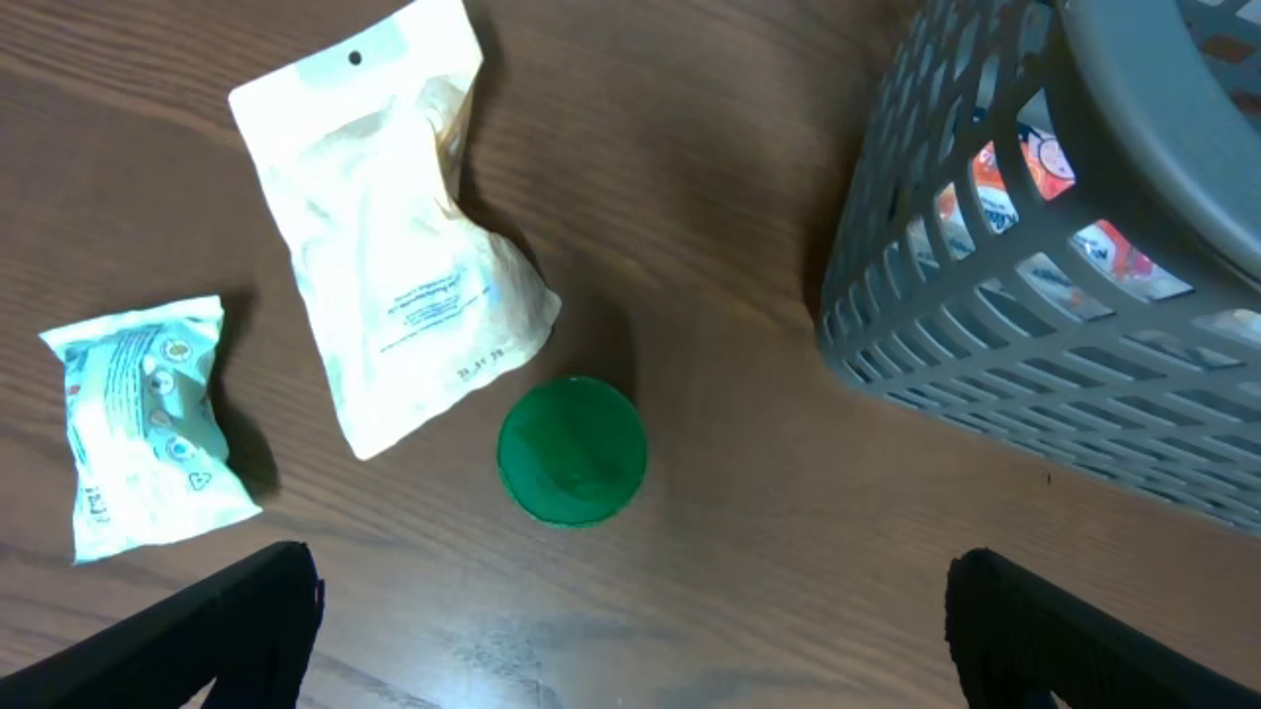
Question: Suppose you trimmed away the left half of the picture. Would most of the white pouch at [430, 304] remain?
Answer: no

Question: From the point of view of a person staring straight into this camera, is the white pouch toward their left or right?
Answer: right

